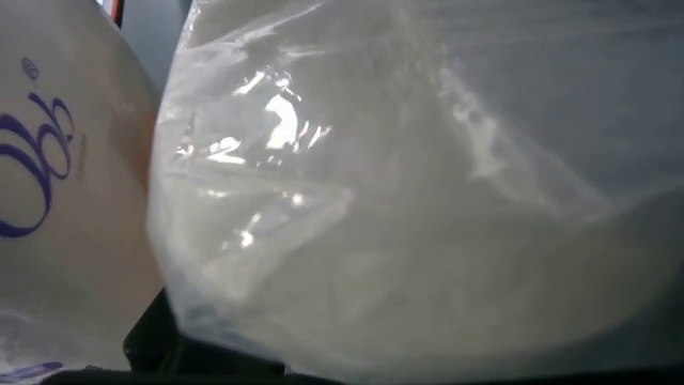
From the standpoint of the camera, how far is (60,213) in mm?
122

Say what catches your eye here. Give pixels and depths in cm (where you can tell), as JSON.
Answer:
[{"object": "white tissue pack", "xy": [64, 193], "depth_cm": 12.5}, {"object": "clear-wrapped roll pack", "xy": [429, 193]}]

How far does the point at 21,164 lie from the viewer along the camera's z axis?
108 mm

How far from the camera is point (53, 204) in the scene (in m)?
0.12

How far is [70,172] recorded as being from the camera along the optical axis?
12.8 cm

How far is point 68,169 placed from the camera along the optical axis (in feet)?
0.42

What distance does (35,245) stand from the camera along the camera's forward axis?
0.371 feet

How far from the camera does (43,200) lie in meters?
0.12
